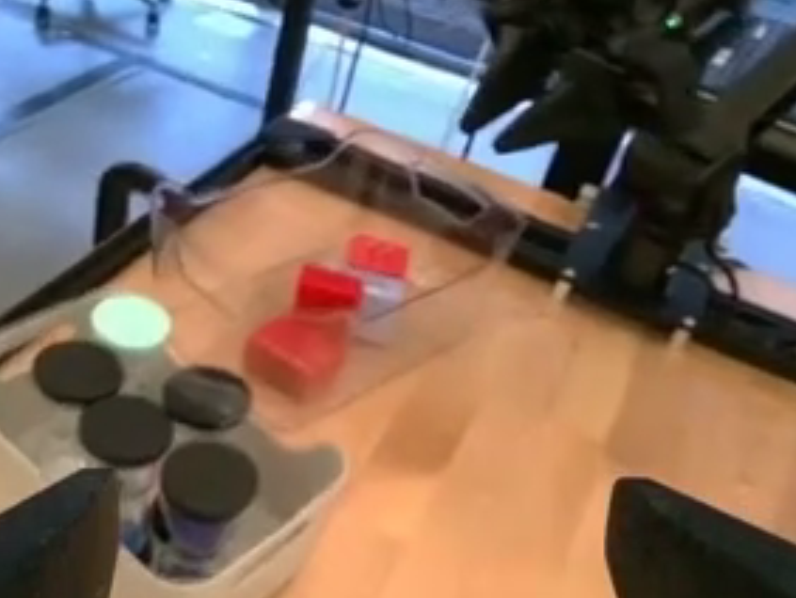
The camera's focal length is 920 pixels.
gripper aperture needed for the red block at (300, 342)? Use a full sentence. The span of the red block at (300, 342) from edge to edge is 2.6 in.
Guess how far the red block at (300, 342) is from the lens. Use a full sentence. Relative to the camera, the red block at (300, 342) sits at a depth of 25.2 in.
